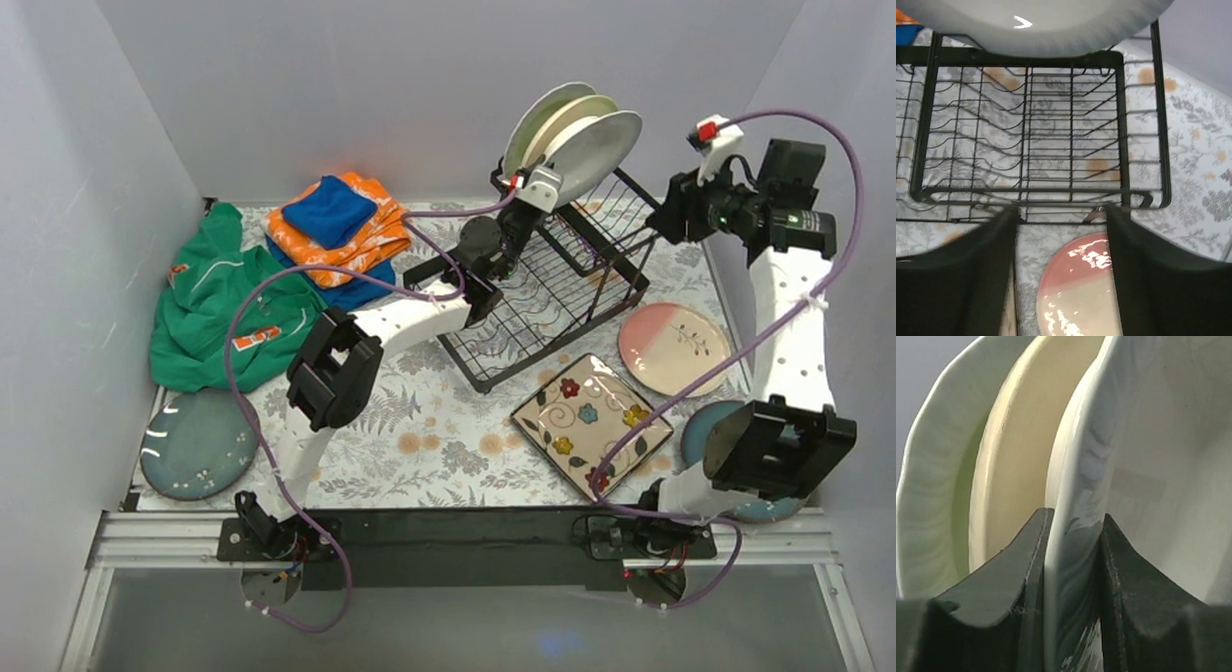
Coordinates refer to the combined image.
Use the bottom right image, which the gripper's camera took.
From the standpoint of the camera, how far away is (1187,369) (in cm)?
18.6

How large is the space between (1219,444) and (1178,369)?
0.192 ft

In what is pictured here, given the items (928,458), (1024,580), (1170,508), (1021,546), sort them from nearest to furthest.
(1024,580)
(1021,546)
(928,458)
(1170,508)

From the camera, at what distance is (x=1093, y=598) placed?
0.398ft

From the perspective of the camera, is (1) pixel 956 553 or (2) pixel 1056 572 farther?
(1) pixel 956 553

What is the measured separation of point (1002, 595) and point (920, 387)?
345mm

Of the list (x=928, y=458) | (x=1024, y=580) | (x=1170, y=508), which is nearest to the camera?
(x=1024, y=580)

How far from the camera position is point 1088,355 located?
0.665ft

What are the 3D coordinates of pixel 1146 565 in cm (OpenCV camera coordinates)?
(1.7, 1.3, 9.8)

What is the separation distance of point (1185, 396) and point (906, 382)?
26.8cm

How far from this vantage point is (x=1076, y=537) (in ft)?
0.357

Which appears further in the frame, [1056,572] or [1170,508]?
[1170,508]

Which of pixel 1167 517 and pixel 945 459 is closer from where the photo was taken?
pixel 945 459

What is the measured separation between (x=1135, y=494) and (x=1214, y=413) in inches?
2.41

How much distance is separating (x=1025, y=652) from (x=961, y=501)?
13.8 centimetres

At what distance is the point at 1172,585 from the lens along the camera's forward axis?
87mm

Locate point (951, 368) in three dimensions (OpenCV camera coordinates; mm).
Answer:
(-49, -59, 198)

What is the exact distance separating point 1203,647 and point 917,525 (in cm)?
16.9

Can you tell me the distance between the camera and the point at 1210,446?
0.736 feet

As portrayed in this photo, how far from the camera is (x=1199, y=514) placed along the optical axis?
23.5 centimetres

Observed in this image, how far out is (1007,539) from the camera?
0.161m

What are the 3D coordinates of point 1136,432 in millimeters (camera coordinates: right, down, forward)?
(29, -28, 181)

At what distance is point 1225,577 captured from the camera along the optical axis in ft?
0.797
